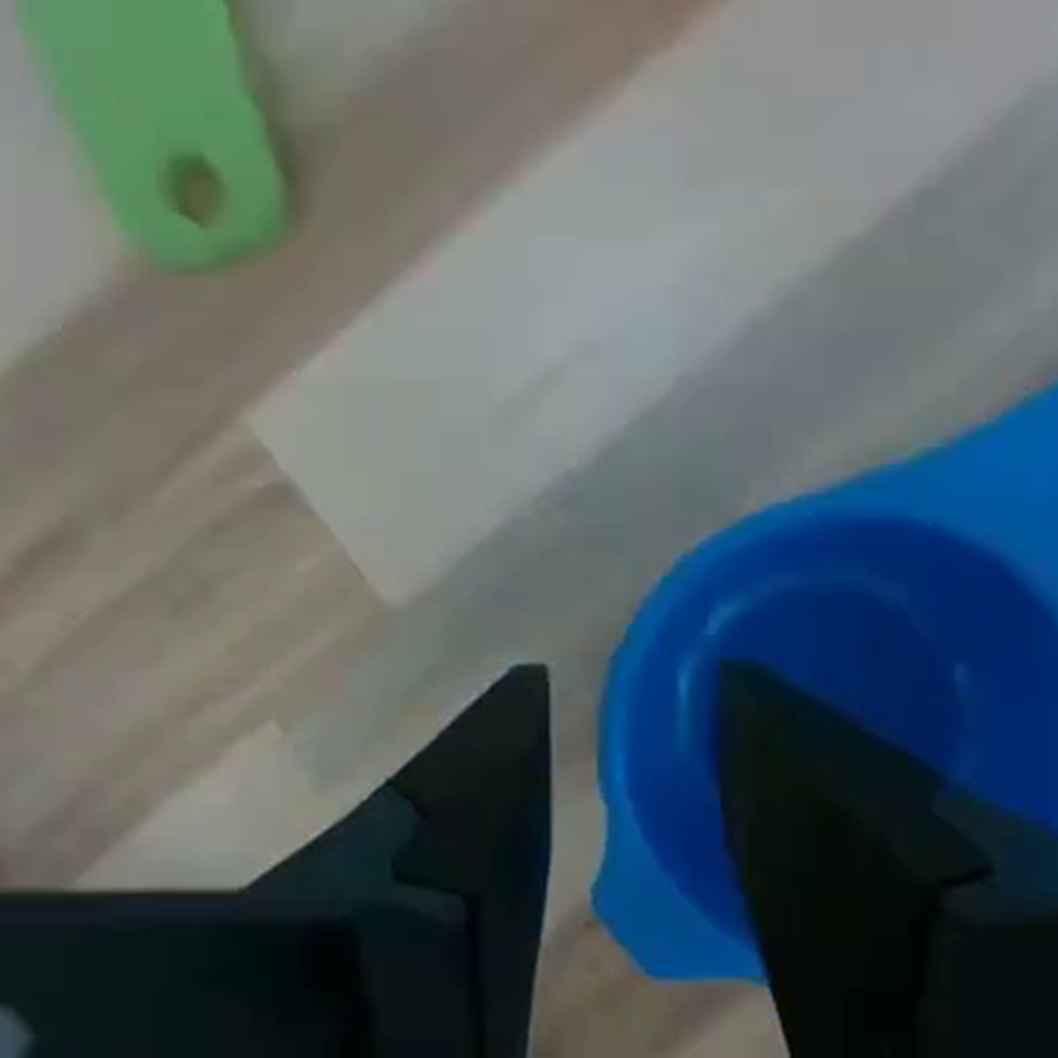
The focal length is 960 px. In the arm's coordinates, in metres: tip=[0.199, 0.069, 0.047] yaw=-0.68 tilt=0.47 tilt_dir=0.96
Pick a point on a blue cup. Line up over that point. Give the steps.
Blue cup: at (1006, 592)
Spot straight below the gripper: (625, 701)
Offset right in the image: about 0.047 m
Offset up in the image: about 0.014 m
Image right, in the arm's axes = (cos(yaw), sin(yaw)) = (cos(-0.68), sin(-0.68)) = (0.778, -0.629)
Image up, in the arm's axes = (-sin(yaw), cos(yaw)) = (0.629, 0.778)
Move = offset right * image right + offset up * image up = 0.047 * (0.778, -0.629) + 0.014 * (0.629, 0.778) = (0.045, -0.019) m
New position = tip + move = (0.199, 0.069) + (0.045, -0.019) = (0.244, 0.050) m
Length of the move = sqrt(0.045^2 + (-0.019)^2) = 0.049 m
Lined up already (within 0.02 m)? 0.049 >= 0.02, so no
